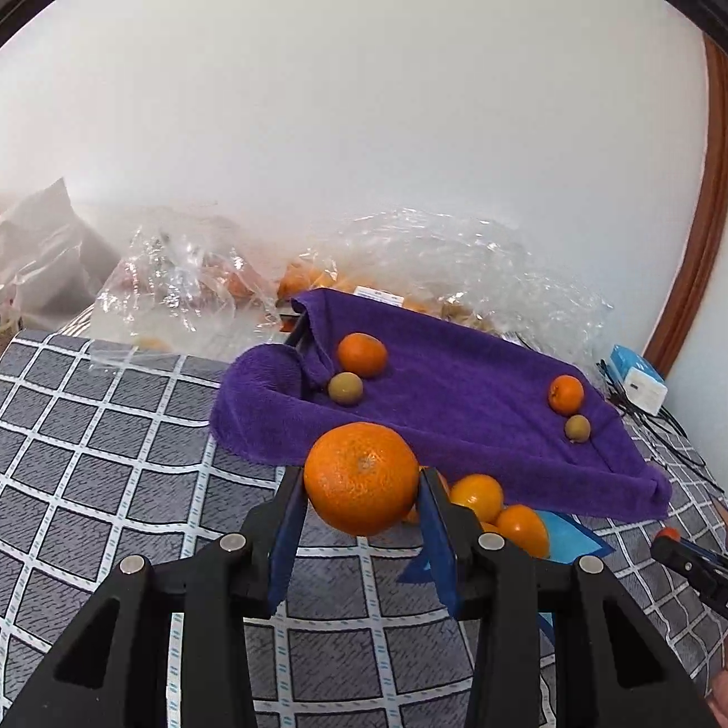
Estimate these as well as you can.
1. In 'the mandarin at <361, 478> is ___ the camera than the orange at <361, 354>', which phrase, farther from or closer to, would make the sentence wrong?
Farther from
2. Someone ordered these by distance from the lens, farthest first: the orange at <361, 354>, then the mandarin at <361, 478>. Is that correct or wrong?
Correct
